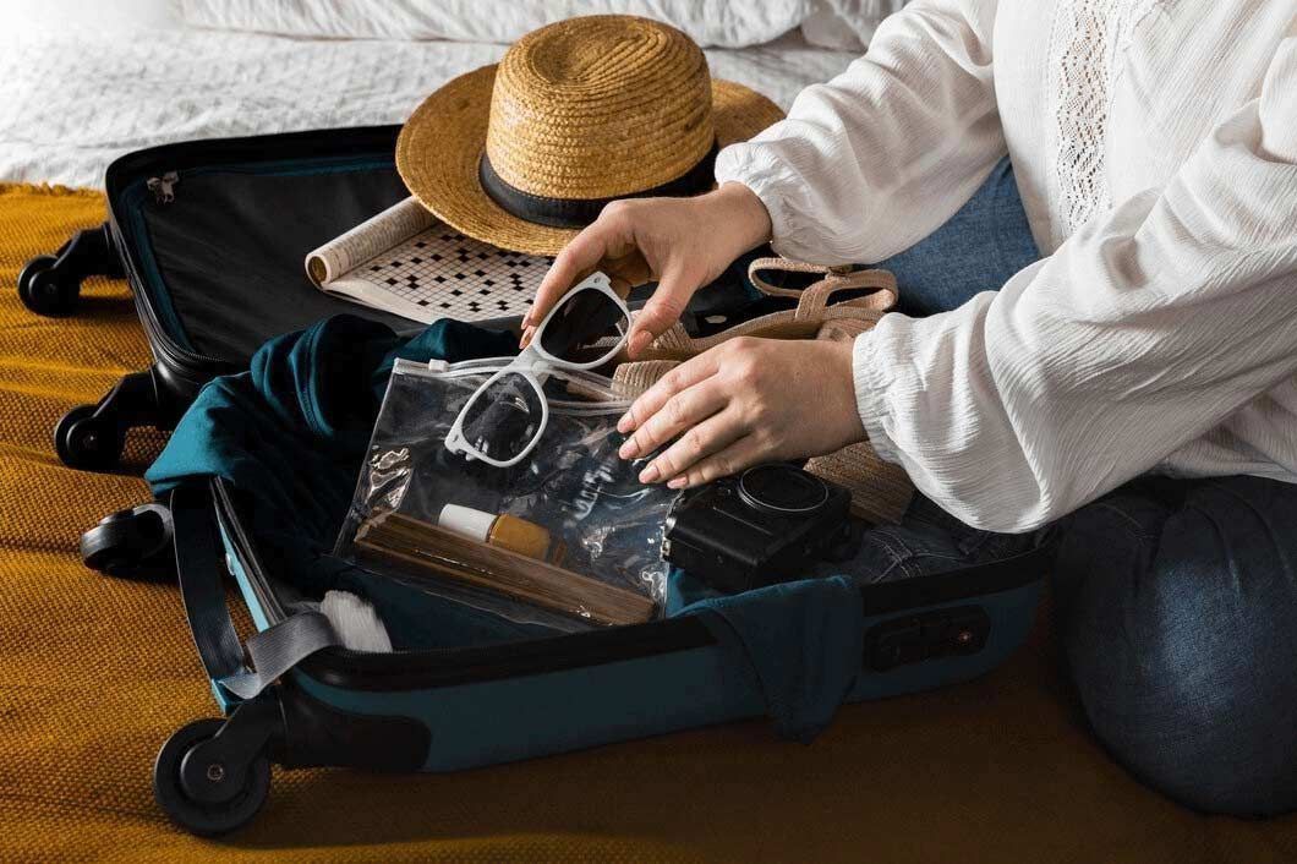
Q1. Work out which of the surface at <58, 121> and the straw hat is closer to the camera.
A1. the straw hat

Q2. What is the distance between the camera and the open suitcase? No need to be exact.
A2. 130 cm

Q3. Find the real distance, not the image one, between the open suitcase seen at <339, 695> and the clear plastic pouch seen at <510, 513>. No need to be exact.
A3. 19 cm

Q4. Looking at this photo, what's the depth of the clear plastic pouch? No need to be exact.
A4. 143 cm

